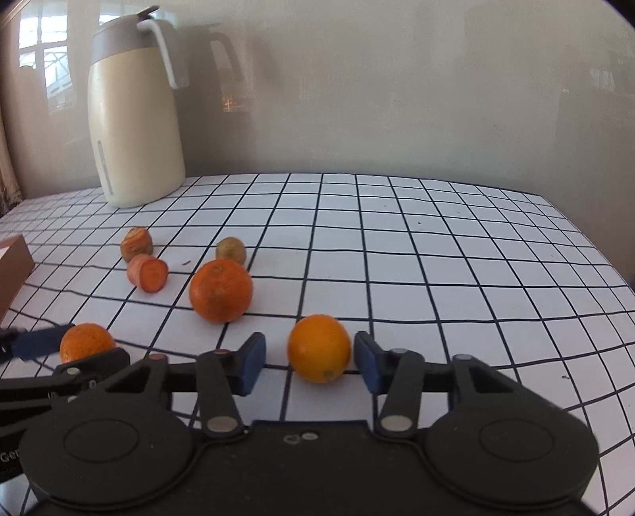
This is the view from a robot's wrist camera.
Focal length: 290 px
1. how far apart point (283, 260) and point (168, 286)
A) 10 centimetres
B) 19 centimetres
A) 10 centimetres
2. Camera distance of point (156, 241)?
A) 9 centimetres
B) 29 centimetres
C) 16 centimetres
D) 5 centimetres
B) 29 centimetres
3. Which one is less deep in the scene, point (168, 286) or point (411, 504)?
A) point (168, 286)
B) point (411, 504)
B) point (411, 504)
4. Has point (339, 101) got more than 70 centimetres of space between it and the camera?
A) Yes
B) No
B) No
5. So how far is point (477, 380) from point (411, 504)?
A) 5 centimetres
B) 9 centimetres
A) 5 centimetres
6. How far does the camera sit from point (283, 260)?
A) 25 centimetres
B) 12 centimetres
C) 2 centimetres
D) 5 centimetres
A) 25 centimetres
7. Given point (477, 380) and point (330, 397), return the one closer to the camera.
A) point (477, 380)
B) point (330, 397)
A) point (477, 380)
